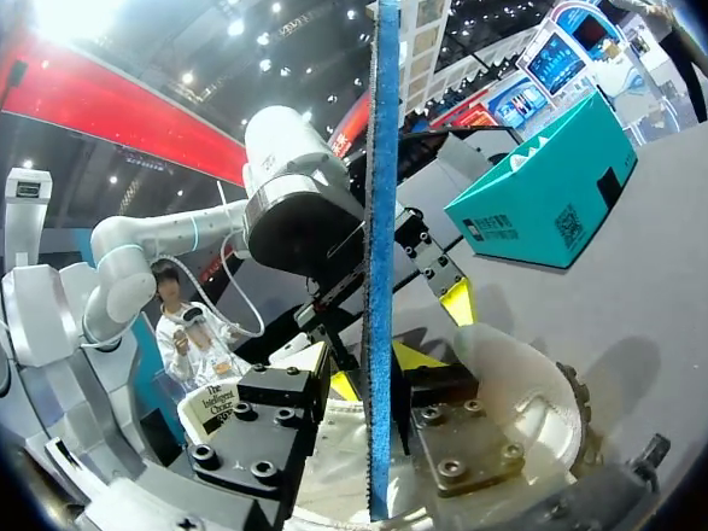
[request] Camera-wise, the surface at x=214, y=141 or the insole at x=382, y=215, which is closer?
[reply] the insole at x=382, y=215
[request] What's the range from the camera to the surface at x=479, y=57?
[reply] 501.5 centimeters
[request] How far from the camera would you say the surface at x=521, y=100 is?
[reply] 469.9 centimeters
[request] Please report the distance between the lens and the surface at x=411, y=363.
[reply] 9.0 centimeters
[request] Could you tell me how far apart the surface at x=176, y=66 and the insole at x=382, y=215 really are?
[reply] 579.8 centimeters
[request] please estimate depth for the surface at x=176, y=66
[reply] 285.8 centimeters
